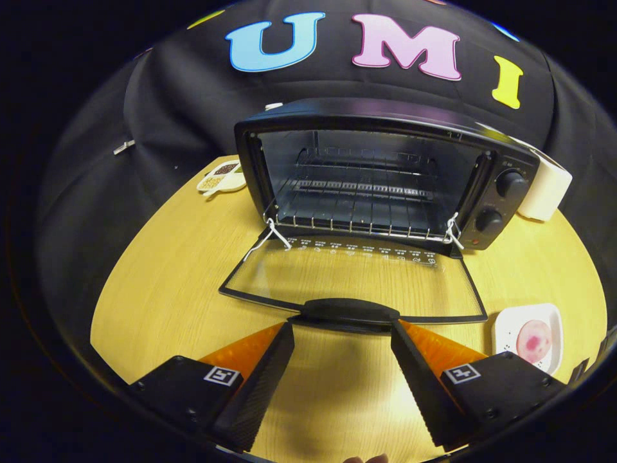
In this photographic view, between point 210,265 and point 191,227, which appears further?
point 191,227

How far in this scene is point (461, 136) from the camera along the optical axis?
0.456 feet

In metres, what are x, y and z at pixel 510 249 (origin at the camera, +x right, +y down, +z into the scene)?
(0.340, 0.031, 0.234)

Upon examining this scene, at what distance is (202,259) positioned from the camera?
1.020ft

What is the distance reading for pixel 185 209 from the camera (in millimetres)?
431

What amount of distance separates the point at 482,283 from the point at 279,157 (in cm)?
34.7

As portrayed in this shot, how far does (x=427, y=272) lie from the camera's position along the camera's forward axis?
23.9cm

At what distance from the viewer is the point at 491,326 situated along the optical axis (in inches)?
6.31

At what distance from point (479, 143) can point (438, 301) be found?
0.702ft

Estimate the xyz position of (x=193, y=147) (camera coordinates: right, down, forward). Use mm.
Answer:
(-423, -338, 613)

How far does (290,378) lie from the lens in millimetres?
172

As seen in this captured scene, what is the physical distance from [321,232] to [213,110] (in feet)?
2.175

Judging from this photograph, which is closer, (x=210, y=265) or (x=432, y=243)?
(x=432, y=243)

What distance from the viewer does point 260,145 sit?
0.695ft

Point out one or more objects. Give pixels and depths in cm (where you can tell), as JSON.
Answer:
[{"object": "door handle", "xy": [349, 311]}, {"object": "white plate", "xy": [510, 321], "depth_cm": 15.0}, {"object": "small white dish", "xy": [222, 177], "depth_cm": 46.3}, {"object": "toaster oven", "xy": [378, 173]}, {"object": "food", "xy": [534, 341]}]

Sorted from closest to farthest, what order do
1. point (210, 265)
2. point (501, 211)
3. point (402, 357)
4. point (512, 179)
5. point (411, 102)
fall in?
point (402, 357)
point (512, 179)
point (501, 211)
point (210, 265)
point (411, 102)

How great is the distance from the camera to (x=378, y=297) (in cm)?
22.7

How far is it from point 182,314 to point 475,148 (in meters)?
0.427
